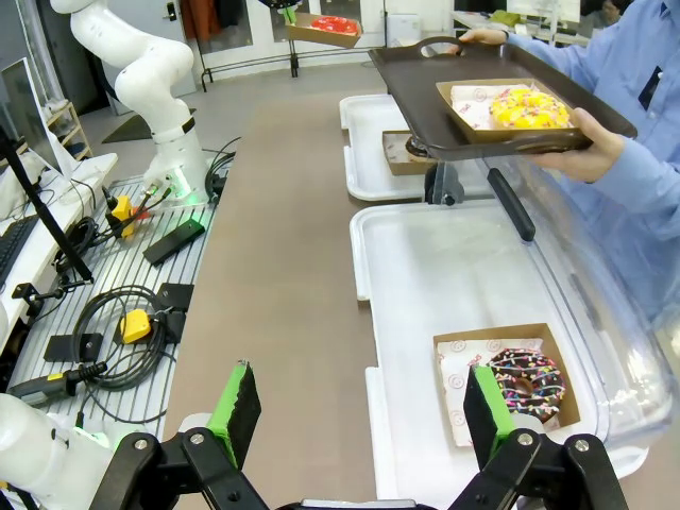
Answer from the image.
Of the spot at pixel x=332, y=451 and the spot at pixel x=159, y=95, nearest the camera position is the spot at pixel x=332, y=451.
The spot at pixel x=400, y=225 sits 59.5cm from the camera.
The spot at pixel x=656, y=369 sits 36.4cm from the camera.
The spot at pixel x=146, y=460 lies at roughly 8.1cm from the camera.
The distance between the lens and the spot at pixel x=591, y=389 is 36.9cm.
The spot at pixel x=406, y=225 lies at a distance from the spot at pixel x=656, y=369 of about 42.6cm.
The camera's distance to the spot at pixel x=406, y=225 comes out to 59.5cm.
